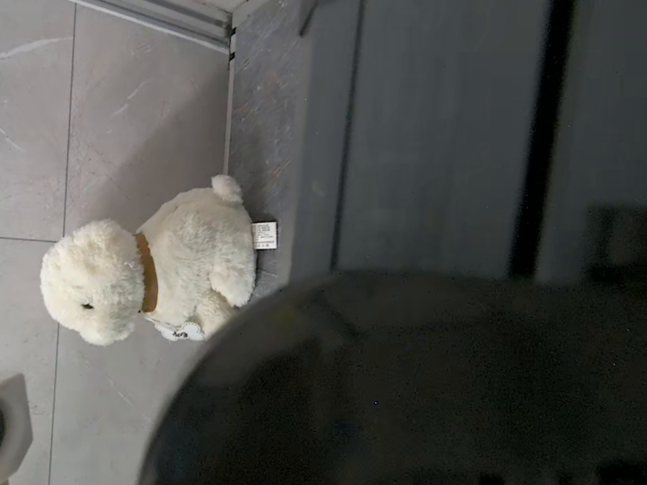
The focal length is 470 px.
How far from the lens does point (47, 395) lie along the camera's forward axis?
49.5 cm

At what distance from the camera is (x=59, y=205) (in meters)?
0.50

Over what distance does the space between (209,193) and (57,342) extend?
251 mm

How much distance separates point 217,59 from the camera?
0.63 metres

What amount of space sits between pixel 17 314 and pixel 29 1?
0.33 metres

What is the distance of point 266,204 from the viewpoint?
0.50m

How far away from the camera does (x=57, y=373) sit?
0.50 meters

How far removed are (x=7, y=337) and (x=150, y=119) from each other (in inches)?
11.86

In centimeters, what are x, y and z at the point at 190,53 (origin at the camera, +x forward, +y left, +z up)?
(60.8, 17.7, 23.1)

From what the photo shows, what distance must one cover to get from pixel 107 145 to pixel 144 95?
0.08m

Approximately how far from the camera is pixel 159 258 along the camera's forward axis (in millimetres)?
447

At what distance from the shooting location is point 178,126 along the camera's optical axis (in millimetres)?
599

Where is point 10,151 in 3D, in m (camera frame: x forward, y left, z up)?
(0.464, 0.344, 0.095)

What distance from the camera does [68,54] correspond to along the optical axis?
504 mm

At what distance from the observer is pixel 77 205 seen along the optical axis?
51.5 centimetres

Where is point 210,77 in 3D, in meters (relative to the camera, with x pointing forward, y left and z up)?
(0.628, 0.156, 0.206)

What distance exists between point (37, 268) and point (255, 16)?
1.208 ft

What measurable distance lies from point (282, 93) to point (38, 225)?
0.30 m
